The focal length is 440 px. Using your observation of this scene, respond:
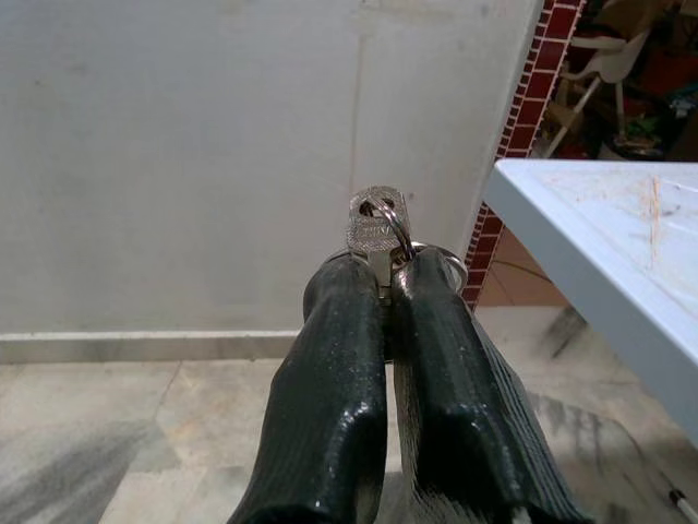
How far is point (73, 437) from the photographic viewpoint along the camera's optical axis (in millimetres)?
933

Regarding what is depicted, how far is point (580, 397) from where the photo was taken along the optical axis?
1.138 metres

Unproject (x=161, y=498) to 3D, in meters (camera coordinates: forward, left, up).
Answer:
(0.854, 0.366, -0.472)

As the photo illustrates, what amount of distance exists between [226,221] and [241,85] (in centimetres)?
27.5

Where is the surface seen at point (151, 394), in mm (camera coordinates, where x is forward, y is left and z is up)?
(1030, 466, -326)

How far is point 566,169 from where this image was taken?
18.42 inches

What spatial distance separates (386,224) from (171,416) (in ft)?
3.456

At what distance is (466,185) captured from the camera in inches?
37.55

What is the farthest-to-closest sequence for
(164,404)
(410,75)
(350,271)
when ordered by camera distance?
(164,404) > (410,75) > (350,271)

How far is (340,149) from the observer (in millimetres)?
881

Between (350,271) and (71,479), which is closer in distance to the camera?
(350,271)

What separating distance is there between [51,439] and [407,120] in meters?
0.987

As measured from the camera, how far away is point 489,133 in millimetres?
899

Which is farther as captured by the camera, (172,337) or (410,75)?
(172,337)

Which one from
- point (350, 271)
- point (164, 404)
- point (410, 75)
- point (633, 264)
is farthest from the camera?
point (164, 404)

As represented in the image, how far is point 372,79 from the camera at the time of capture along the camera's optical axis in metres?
0.823

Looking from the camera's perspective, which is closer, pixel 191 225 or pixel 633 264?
pixel 633 264

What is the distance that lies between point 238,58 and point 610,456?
3.782ft

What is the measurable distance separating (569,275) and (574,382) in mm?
983

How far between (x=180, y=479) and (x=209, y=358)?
0.306 m

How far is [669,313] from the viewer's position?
281 mm

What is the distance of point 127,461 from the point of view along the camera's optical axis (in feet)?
2.963

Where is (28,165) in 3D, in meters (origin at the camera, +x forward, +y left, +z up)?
(0.838, 0.611, 0.169)
